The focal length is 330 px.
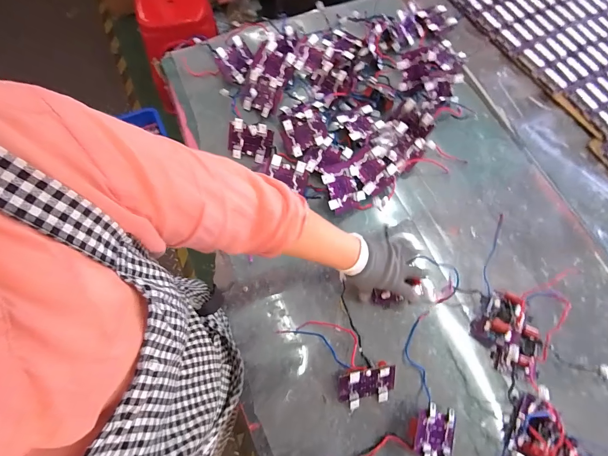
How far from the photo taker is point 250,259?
66.2 cm

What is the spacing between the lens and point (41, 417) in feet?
0.53

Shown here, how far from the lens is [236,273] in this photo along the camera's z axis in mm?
649

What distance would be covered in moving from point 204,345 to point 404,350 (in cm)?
38.3

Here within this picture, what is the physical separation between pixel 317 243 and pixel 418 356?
30.9cm

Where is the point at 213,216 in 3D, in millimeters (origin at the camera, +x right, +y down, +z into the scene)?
(-87, -11, 318)

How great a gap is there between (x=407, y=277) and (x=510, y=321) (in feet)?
0.68

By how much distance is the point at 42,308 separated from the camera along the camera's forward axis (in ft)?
0.60

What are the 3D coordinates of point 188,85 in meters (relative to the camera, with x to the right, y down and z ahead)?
(-0.287, -0.354, 0.819)

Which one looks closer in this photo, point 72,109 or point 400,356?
point 72,109

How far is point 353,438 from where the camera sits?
55.7cm

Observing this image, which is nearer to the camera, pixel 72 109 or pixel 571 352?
pixel 72 109

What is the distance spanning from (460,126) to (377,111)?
0.673 feet

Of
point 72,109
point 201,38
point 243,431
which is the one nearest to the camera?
point 72,109

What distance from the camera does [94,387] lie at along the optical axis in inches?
7.38

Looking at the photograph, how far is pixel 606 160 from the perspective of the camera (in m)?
0.77

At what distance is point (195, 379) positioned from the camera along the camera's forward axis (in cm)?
34.0

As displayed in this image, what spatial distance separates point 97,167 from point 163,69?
2.452 feet

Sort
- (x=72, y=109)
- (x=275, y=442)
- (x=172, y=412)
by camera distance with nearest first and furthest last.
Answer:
(x=72, y=109), (x=172, y=412), (x=275, y=442)

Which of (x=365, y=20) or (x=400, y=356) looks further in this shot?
(x=365, y=20)

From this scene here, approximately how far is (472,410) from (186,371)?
52.1cm

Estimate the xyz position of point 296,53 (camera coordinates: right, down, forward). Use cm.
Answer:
(-1.8, -42.6, 80.9)

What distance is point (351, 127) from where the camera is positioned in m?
0.74
